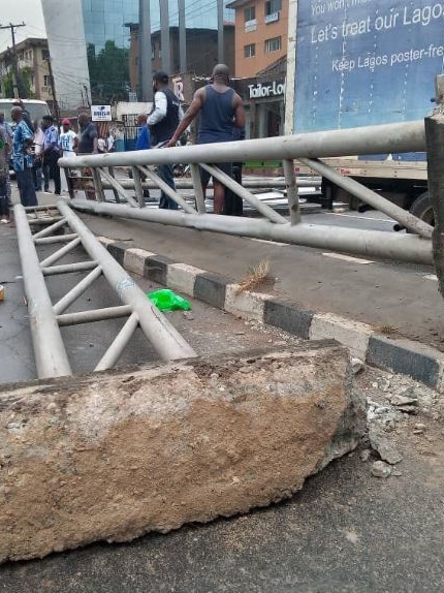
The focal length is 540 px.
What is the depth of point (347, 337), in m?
3.236
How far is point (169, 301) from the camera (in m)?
4.473
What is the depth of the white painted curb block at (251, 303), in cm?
411.7
